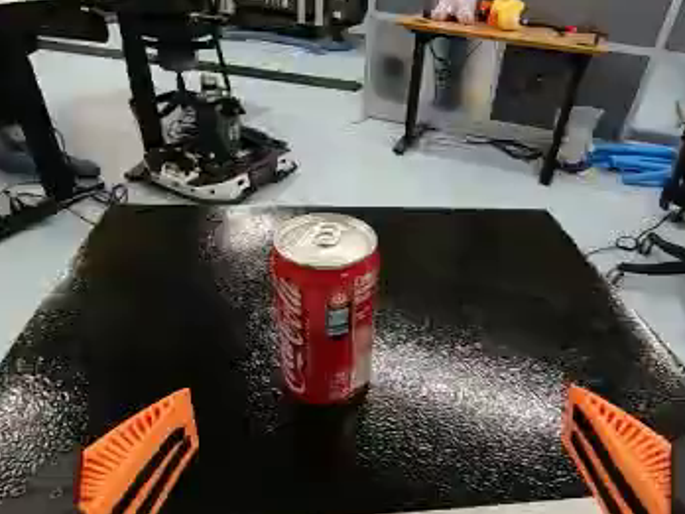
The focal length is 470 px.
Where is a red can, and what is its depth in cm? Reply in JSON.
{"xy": [323, 262], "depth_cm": 23.3}
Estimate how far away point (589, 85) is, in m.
2.823
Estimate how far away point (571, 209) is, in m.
2.437
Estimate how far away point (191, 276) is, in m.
0.381
